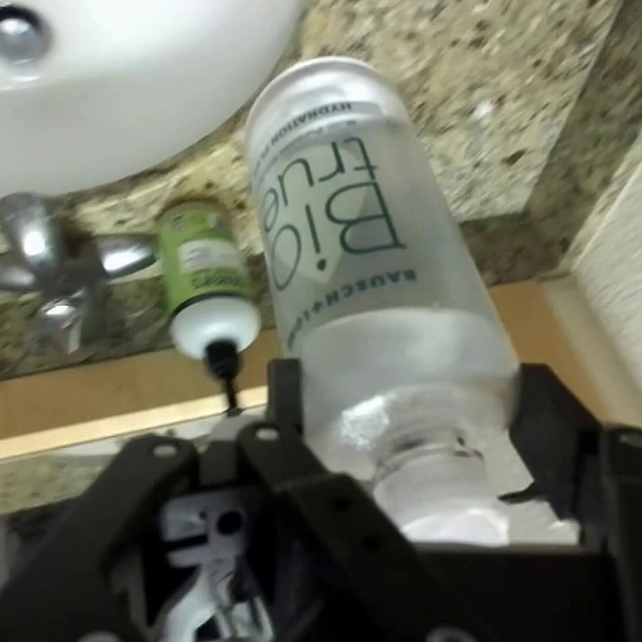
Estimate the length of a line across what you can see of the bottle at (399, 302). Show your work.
Physical size ≈ 5.5 cm
Edges: (278, 335), (482, 281)
Size in the image = √((482 − 278)² + (335 − 281)²) = 211 px
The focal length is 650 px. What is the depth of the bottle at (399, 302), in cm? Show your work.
Distance = focal length × physical size ÷ size in the image = 650 × 5.5 ÷ 211 = 16.9 cm
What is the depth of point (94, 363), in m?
0.53
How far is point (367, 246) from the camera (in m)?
0.17
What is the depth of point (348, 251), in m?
0.17
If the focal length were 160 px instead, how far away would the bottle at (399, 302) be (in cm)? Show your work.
Distance = focal length × physical size ÷ size in the image = 160 × 5.5 ÷ 211 = 4.2 cm
